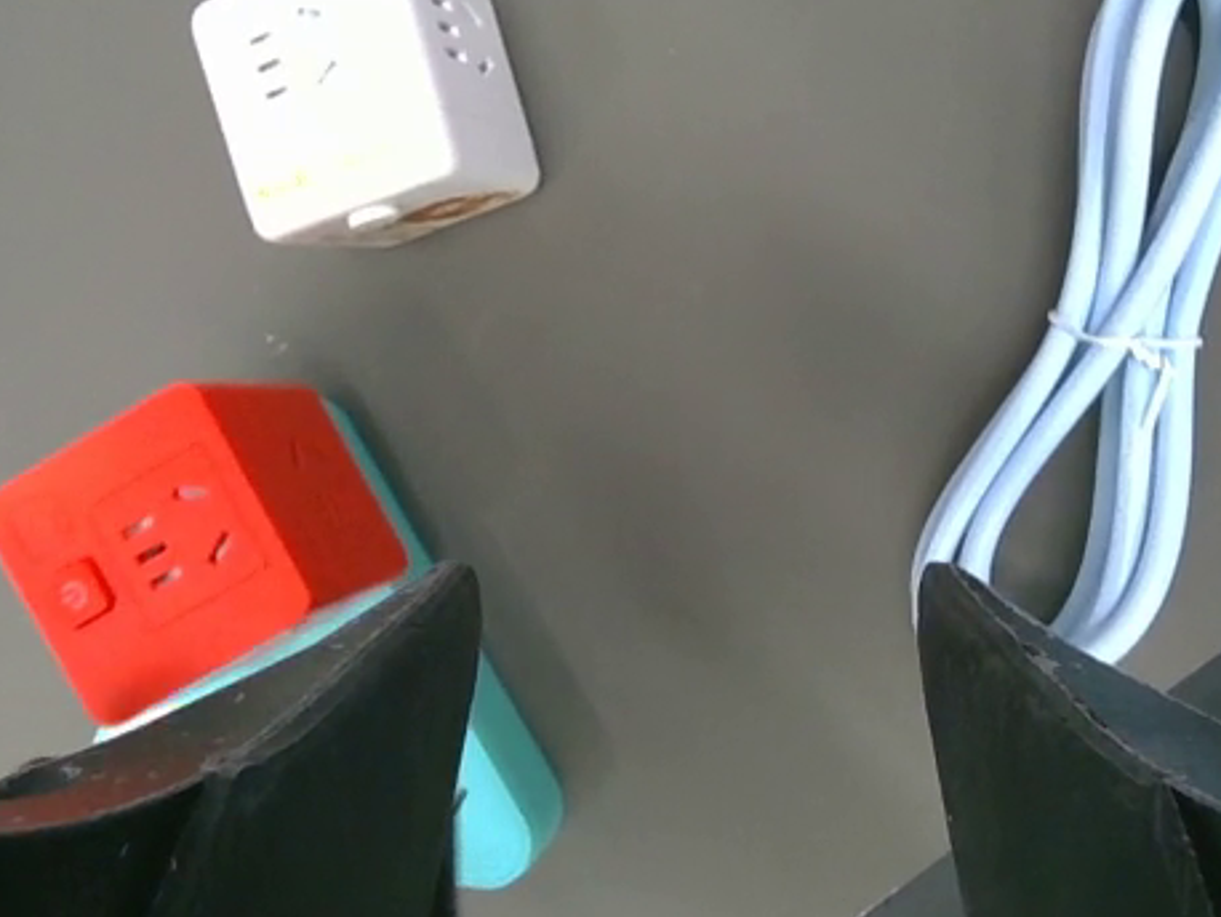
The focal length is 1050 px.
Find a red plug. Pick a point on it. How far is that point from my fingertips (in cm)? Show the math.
Where the fingertips would meet: at (696, 582), depth ~ 14.9 cm
Red plug: at (209, 518), depth ~ 22.4 cm
Forward = object depth - fingertip depth = 22.4 - 14.9 = 7.5 cm
Right of the fingertips ~ -10.7 cm
Down from the fingertips ~ -0.3 cm
Straight-line distance = sqrt(forward**2 + right**2 + down**2) = sqrt(7.5**2 + (-10.7)**2 + (-0.3)**2) = 13.1 cm
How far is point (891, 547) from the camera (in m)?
0.271
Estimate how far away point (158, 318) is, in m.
0.326
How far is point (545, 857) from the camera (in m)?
0.316
